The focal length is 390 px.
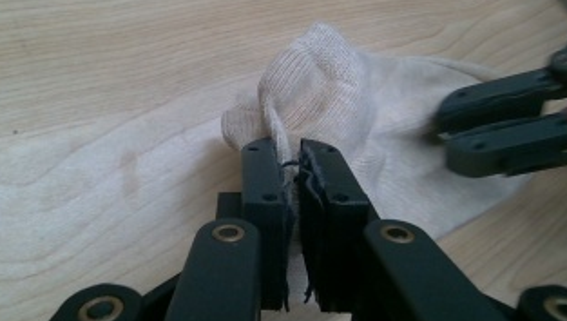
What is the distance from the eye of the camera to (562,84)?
0.158 metres

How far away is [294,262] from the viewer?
0.107m

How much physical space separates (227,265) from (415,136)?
12.9cm

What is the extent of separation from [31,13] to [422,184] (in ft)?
0.557

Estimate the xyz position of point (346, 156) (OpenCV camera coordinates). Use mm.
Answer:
(23, -1, 147)

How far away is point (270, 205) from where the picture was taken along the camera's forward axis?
8.1 centimetres

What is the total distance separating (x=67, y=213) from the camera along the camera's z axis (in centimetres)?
12.5

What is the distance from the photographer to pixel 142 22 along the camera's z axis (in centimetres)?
15.8

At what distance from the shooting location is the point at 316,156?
101 mm

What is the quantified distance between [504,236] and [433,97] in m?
0.077

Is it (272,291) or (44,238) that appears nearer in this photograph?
(272,291)

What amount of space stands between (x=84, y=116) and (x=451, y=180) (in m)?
0.152

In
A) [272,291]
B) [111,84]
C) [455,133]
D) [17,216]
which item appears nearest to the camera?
[272,291]

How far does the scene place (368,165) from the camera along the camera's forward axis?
156 mm

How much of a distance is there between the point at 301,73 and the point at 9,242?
0.110 metres

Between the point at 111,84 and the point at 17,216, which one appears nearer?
the point at 17,216

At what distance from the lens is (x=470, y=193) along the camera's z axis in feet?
0.595

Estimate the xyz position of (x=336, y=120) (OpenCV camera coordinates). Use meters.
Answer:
(0.018, -0.014, 0.142)

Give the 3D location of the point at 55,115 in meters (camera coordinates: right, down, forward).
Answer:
(-0.081, -0.016, 0.133)

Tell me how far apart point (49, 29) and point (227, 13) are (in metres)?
0.073

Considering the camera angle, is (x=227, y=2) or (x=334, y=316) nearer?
(x=334, y=316)

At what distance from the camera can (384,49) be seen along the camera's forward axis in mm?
206

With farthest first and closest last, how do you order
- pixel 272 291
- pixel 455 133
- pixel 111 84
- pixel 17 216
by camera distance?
1. pixel 455 133
2. pixel 111 84
3. pixel 17 216
4. pixel 272 291
